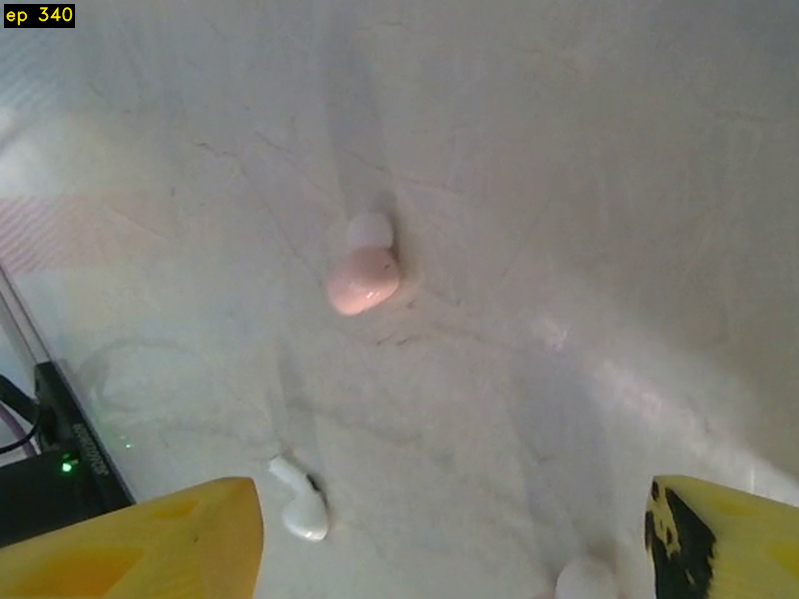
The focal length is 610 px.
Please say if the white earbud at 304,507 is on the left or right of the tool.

left

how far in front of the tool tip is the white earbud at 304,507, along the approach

approx. 7.6 cm

